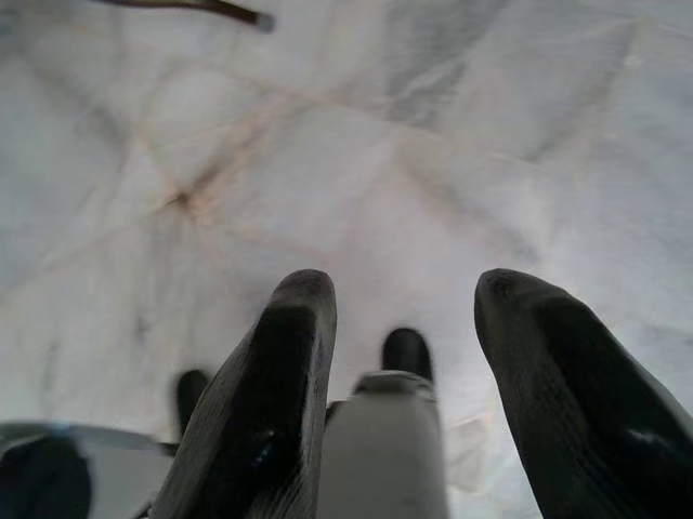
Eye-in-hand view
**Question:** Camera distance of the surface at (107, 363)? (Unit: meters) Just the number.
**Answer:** 0.700

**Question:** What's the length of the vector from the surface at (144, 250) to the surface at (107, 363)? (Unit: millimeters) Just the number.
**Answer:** 193

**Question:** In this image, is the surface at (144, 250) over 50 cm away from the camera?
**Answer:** yes

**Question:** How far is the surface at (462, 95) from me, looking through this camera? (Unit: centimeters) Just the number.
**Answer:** 65.1

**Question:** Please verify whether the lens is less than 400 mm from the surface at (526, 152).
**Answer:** no

